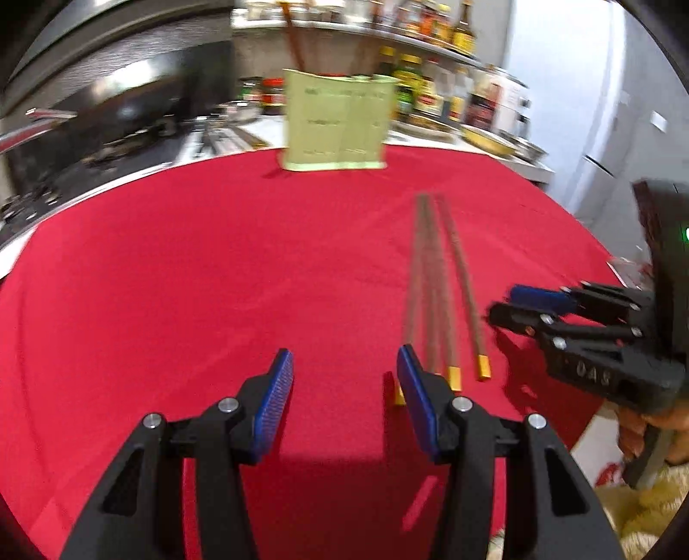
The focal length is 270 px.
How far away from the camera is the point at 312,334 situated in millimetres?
153

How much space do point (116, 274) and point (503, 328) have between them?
307 millimetres

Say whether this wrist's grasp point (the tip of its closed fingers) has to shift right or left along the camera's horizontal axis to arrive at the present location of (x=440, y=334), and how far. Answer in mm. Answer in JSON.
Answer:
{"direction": "right", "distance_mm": 63}

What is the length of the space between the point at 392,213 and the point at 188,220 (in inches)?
8.01

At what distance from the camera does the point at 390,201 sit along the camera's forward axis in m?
0.275

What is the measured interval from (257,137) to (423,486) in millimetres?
548

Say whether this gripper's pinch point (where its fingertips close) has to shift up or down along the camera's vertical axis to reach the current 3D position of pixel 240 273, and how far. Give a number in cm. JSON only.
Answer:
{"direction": "up", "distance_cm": 4.7}

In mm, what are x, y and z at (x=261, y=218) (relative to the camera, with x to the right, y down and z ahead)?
(-75, -65, 229)

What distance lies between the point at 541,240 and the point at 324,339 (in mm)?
309

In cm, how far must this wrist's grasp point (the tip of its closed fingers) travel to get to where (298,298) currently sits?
5.8

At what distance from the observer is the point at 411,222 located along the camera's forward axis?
248 mm

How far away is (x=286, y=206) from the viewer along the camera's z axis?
0.810 feet

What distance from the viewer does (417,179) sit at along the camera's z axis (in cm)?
32.9

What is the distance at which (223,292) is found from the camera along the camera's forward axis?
6.59 inches

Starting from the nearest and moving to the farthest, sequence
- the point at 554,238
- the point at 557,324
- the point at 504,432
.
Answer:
the point at 504,432, the point at 557,324, the point at 554,238

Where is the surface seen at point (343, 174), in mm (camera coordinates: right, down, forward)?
(0, -146, 314)

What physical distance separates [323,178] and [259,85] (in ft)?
1.747

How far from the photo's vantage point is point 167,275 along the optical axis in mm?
171

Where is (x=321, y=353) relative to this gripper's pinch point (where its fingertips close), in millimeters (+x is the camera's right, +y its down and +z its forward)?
(-12, 1, 16)

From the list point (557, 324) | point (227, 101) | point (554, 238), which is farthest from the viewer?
point (227, 101)

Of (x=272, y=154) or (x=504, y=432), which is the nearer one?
(x=504, y=432)

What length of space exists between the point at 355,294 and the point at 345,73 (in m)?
0.813

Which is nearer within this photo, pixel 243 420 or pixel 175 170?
pixel 243 420

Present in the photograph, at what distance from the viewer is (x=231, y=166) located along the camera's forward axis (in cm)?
31.4

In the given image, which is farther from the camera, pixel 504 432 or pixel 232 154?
pixel 232 154

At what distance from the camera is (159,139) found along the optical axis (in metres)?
0.421

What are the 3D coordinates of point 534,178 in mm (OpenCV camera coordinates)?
(659, -383, 681)
